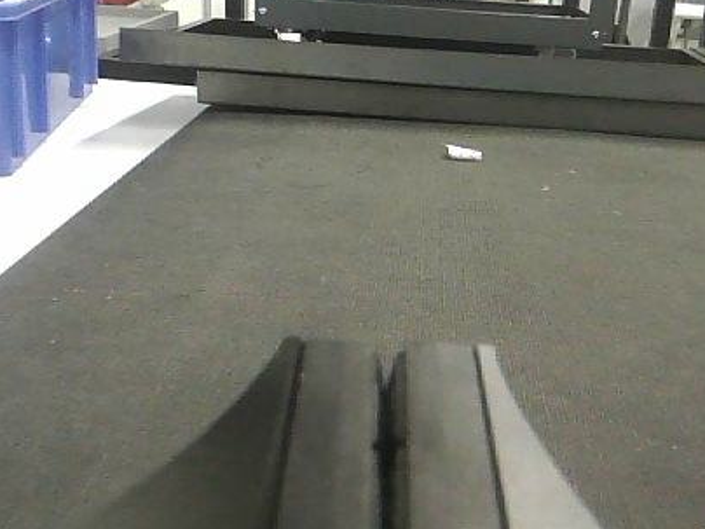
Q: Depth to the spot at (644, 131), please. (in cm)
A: 94.7 centimeters
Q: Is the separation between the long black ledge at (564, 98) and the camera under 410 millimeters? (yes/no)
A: no
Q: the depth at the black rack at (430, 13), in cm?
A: 153.8 centimeters
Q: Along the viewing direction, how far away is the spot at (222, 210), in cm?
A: 66.4 centimeters
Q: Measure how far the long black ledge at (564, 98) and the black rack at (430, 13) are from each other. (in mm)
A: 662 millimeters
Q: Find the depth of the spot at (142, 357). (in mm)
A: 444 millimeters
